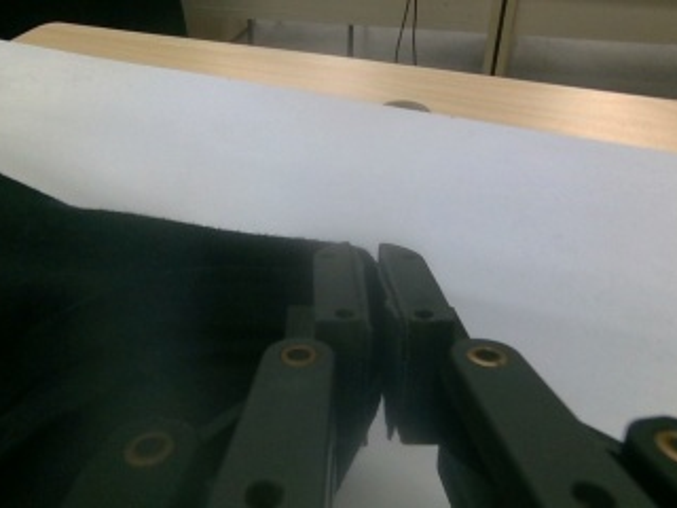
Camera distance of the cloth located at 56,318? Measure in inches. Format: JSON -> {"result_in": 7.1}
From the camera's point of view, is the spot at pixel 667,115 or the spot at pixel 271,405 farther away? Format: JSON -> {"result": "spot at pixel 667,115"}
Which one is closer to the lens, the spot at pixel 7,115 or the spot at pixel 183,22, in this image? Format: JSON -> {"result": "spot at pixel 7,115"}
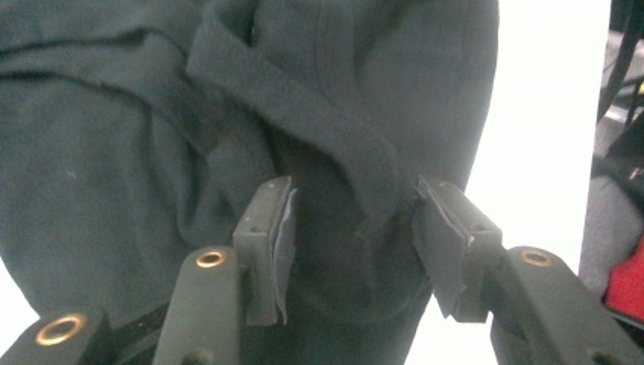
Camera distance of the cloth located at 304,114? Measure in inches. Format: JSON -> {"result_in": 4.3}
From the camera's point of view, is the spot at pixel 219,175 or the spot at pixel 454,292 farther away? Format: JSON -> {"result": "spot at pixel 219,175"}
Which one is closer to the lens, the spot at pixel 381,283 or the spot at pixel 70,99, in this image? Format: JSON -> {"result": "spot at pixel 381,283"}
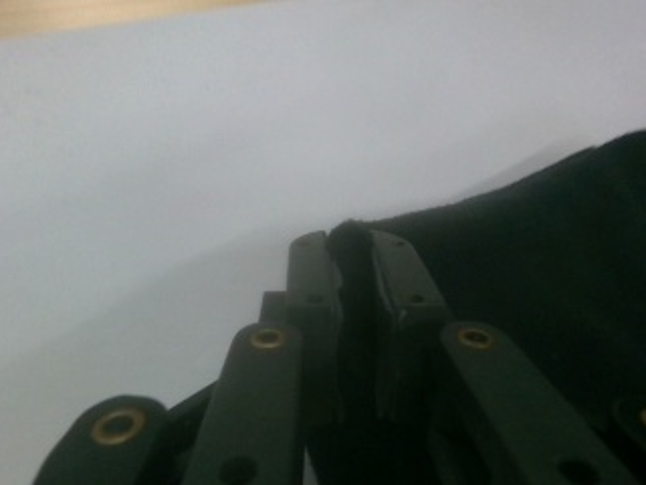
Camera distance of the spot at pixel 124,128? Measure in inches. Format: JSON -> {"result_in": 6.3}
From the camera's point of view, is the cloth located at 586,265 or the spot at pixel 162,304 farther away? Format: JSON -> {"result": "cloth located at 586,265"}
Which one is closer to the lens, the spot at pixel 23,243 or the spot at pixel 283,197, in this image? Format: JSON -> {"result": "spot at pixel 23,243"}
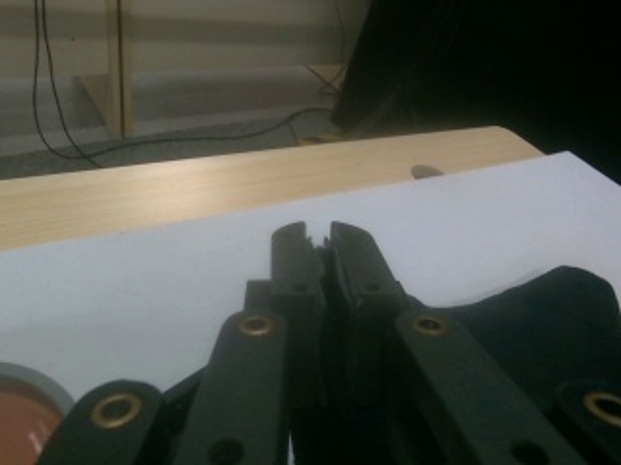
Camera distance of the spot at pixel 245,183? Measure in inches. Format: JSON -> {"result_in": 15.6}
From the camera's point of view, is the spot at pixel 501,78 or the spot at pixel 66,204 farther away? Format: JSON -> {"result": "spot at pixel 501,78"}
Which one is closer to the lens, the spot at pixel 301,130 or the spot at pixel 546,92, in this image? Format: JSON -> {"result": "spot at pixel 546,92"}
